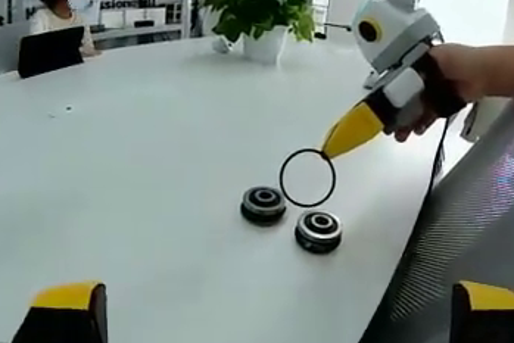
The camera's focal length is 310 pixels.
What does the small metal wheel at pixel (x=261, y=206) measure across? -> Approx. 4.2 cm.
